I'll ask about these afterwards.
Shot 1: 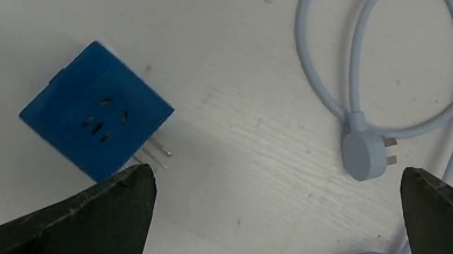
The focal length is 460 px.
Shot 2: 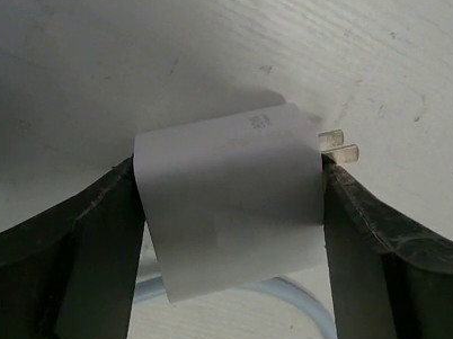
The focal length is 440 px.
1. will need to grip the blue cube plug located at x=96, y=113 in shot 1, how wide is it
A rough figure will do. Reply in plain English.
Around 6cm, I'd say.
